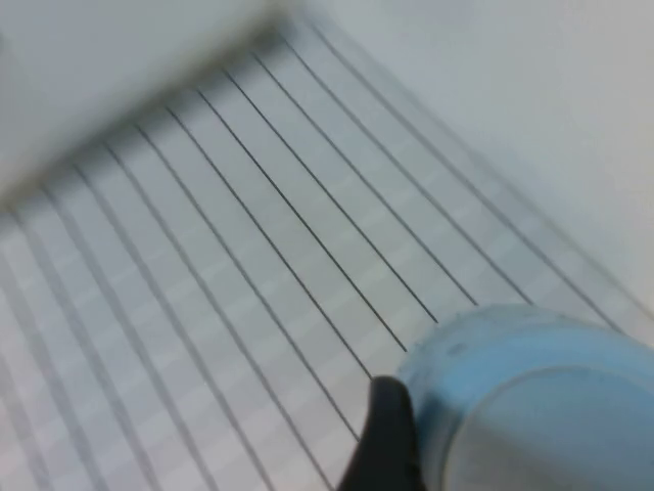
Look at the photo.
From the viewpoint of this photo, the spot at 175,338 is 0.576 m away.
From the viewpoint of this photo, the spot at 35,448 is 0.533 m away.
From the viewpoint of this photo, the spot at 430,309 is 0.565 m away.
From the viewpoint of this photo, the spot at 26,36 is 0.631 m away.
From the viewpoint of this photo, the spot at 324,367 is 0.546 m away.
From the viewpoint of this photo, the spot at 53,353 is 0.576 m away.
